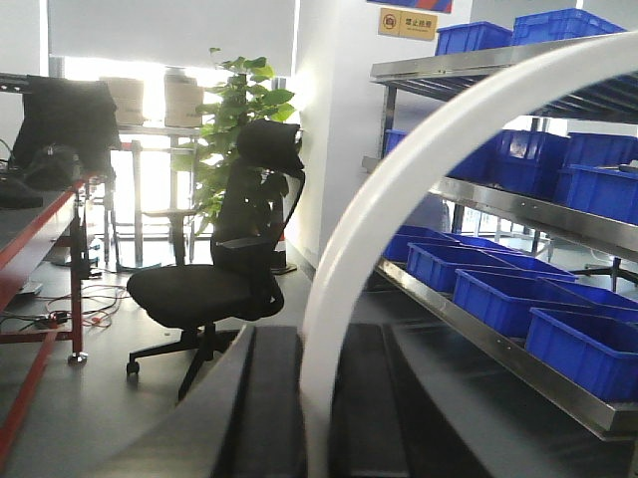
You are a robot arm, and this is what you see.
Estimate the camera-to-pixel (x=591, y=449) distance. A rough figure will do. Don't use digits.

one hundred seventy-nine centimetres

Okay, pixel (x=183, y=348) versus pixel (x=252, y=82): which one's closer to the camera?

pixel (x=183, y=348)

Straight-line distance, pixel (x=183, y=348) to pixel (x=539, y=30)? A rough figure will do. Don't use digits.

one hundred eighty-six centimetres

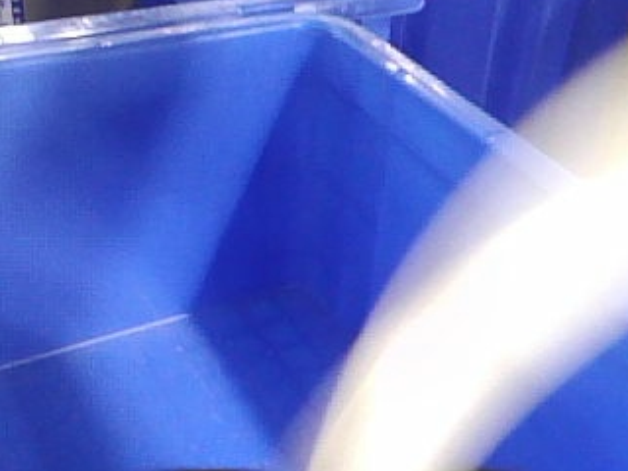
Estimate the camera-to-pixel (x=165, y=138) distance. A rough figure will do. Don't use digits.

forty-seven centimetres

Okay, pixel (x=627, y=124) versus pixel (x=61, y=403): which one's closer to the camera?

pixel (x=61, y=403)

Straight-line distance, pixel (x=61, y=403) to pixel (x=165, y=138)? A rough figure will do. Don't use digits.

fourteen centimetres

